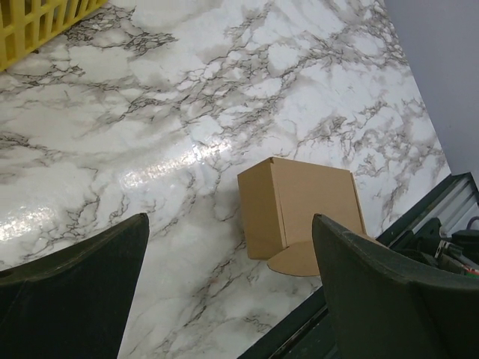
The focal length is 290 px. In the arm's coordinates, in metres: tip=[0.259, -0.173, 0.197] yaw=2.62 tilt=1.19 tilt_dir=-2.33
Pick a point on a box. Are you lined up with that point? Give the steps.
Box: pixel (283, 191)
Where the gripper would land if it went straight down: (146, 240)
Gap right in the image: about 0.108 m
Gap up in the image: about 0.045 m
Image right, in the arm's axes = (cos(yaw), sin(yaw)) = (cos(2.62), sin(2.62)) = (-0.867, 0.498)
Image up, in the arm's axes = (-sin(yaw), cos(yaw)) = (-0.498, -0.867)
Move = gap right * image right + gap up * image up = 0.108 * (-0.867, 0.498) + 0.045 * (-0.498, -0.867) = (-0.116, 0.015) m
Goal = tip + move = (0.259, -0.173) + (-0.116, 0.015) = (0.143, -0.158) m
Length of the move = sqrt((-0.116)^2 + 0.015^2) = 0.117 m
Lined up (within 0.02 m)? 0.117 >= 0.02, so no
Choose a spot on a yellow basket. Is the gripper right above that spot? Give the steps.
Yellow basket: pixel (31, 22)
Where the gripper would land if it went straight down: (146, 240)
Gap right in the image: about -0.117 m
Gap up in the image: about 0.165 m
Image right, in the arm's axes = (cos(yaw), sin(yaw)) = (cos(2.62), sin(2.62)) = (-0.867, 0.498)
Image up, in the arm's axes = (-sin(yaw), cos(yaw)) = (-0.498, -0.867)
Move = gap right * image right + gap up * image up = -0.117 * (-0.867, 0.498) + 0.165 * (-0.498, -0.867) = (0.019, -0.201) m
Goal = tip + move = (0.259, -0.173) + (0.019, -0.201) = (0.278, -0.374) m
Length of the move = sqrt(0.019^2 + (-0.201)^2) = 0.202 m
Lined up (within 0.02 m)? 0.202 >= 0.02, so no
